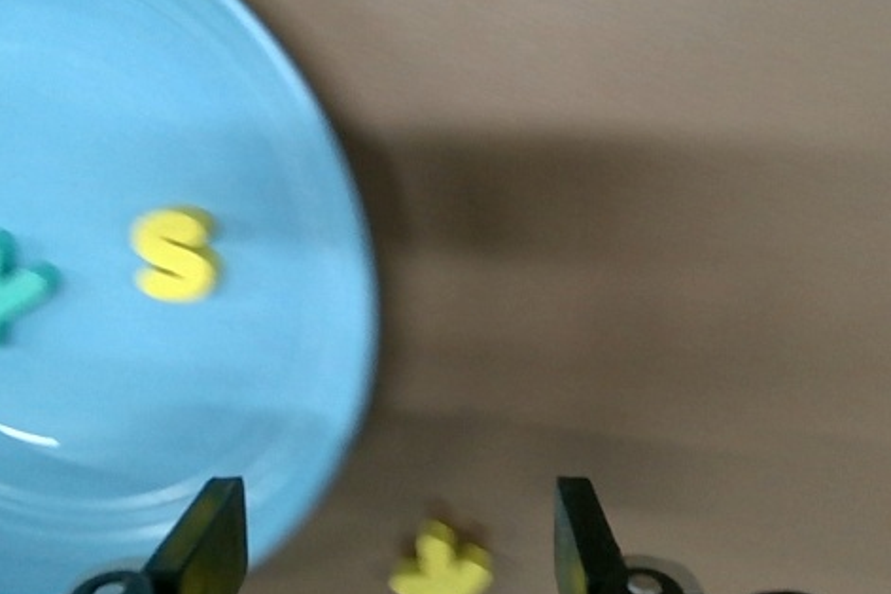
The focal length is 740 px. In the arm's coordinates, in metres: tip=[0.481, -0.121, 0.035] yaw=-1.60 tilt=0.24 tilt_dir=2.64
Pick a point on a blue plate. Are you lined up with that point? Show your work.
Blue plate: pixel (50, 80)
Spot straight below the gripper: (425, 406)
Error right in the image ≈ -0.095 m
Error up in the image ≈ 0.091 m
Image right, in the arm's axes = (cos(yaw), sin(yaw)) = (cos(-1.60), sin(-1.60)) = (-0.029, -1.000)
Image up, in the arm's axes = (-sin(yaw), cos(yaw)) = (1.000, -0.029)
Move = error right × image right + error up × image up = -0.095 × (-0.029, -1.000) + 0.091 × (1.000, -0.029) = (0.094, 0.092) m
Target = tip + move = (0.481, -0.121) + (0.094, 0.092) = (0.575, -0.029) m
Distance to move = √(0.094² + 0.092²) = 0.132 m
Lined up (within 0.02 m)? 0.132 ≥ 0.02, so no
